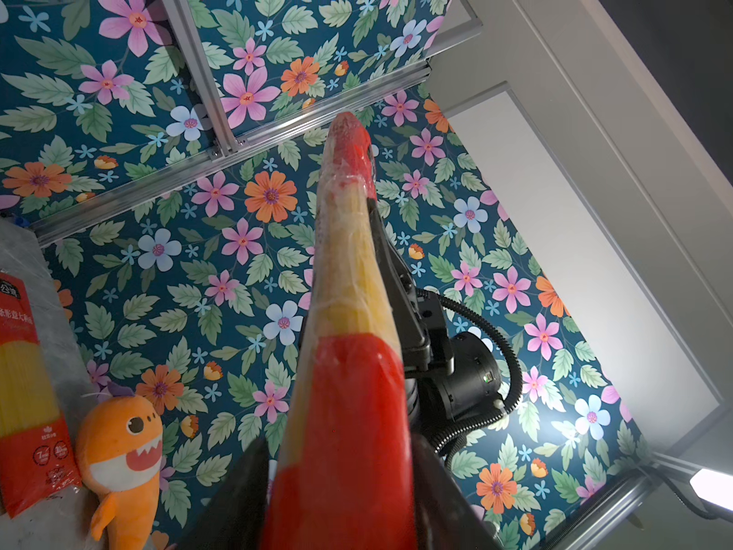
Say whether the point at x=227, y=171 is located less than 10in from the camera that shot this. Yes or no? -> no
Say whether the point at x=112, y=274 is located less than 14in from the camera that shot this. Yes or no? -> no
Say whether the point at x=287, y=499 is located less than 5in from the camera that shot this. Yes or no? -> yes
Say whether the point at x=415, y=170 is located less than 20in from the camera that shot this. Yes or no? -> no
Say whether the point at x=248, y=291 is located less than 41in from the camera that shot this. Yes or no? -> yes
